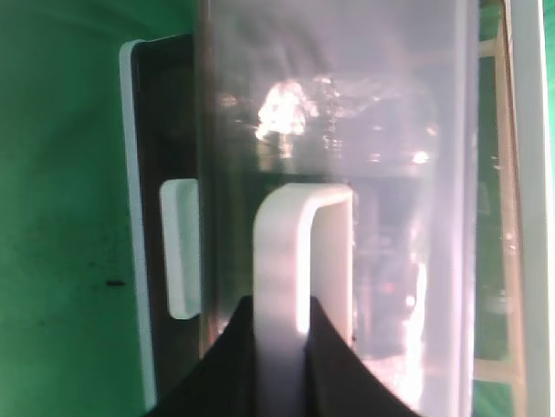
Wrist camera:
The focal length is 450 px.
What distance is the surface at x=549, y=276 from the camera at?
That's 0.25 metres.
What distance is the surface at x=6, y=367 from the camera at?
That's 0.26 metres.
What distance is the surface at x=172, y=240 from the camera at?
That's 0.31 metres.
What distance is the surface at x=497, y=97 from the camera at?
That's 0.25 metres.
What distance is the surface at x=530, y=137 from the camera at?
That's 0.24 metres.
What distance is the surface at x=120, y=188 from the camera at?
That's 0.35 metres.
